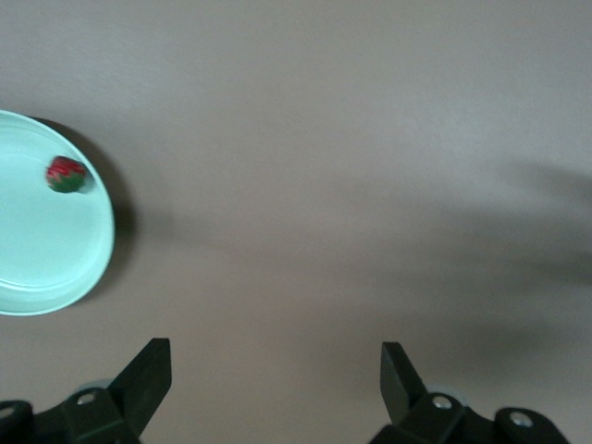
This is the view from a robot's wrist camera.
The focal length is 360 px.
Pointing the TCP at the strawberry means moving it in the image up.
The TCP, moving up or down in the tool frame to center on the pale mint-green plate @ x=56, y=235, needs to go 3.6 centimeters up.
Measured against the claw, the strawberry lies left.
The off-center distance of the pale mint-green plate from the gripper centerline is 23.3 centimeters left.
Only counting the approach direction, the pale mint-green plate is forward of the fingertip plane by 19.6 centimeters.
